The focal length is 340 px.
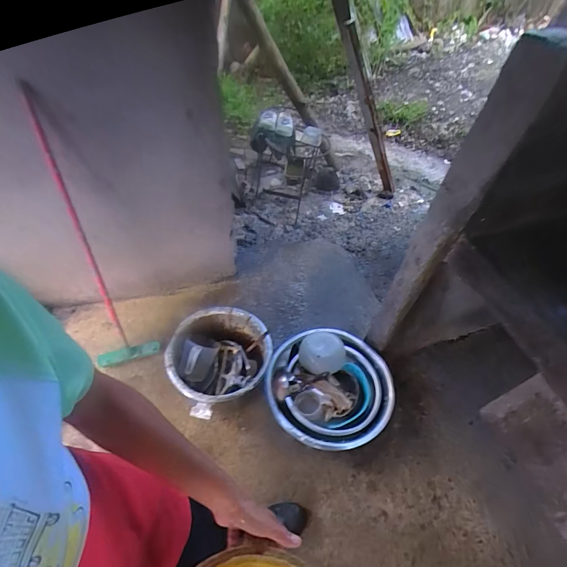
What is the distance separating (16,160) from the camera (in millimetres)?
1068

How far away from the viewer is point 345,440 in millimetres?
1115

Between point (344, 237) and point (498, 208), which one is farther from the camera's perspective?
point (344, 237)

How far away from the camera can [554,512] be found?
811 millimetres

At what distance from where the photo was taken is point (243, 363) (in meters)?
1.22

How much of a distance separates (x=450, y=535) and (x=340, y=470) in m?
0.37

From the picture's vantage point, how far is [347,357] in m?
1.31

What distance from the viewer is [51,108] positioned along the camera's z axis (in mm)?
1030

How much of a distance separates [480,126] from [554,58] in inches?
7.11

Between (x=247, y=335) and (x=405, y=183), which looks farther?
(x=405, y=183)

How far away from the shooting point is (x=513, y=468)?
110.8 cm

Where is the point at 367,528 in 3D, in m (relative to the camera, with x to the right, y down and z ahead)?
(0.266, 0.778, 1.066)

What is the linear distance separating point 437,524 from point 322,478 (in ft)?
1.25

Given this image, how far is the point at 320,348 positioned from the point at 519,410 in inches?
23.33

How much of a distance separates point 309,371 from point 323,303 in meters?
0.47

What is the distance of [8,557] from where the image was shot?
0.628 feet

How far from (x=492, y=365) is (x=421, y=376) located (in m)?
0.27

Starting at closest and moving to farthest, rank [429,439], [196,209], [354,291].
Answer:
[429,439], [196,209], [354,291]

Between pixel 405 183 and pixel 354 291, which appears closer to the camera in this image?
pixel 354 291

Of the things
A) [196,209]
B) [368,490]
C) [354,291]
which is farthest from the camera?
[354,291]

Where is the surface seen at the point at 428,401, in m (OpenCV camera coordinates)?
(0.577, 0.469, 1.333)

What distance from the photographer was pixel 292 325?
1.60 metres

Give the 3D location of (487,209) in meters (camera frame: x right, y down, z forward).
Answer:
(0.476, -0.174, 0.784)
